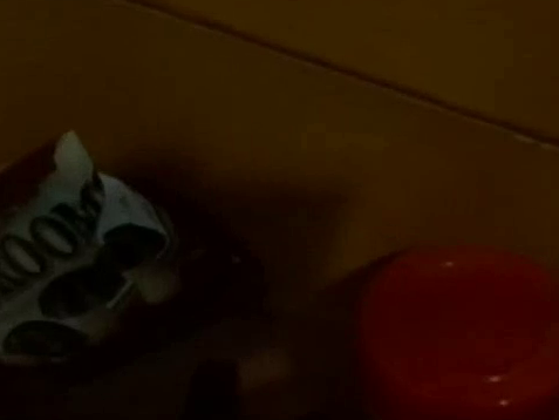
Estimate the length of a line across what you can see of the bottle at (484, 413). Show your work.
Real size ≈ 4.1 cm
Opposite edges: (369, 413), (557, 413)
Size in pixels = 557 - 369 = 188 px
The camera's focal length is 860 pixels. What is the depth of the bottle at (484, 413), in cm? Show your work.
Depth = focal length * real size / size in pixels = 860 * 4.1 / 188 = 18.8 cm
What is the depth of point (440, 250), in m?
0.215
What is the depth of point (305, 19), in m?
0.181
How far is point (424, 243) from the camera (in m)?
0.223
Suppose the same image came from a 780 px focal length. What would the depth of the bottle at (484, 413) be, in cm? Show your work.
Depth = focal length * real size / size in pixels = 780 * 4.1 / 188 = 17.0 cm
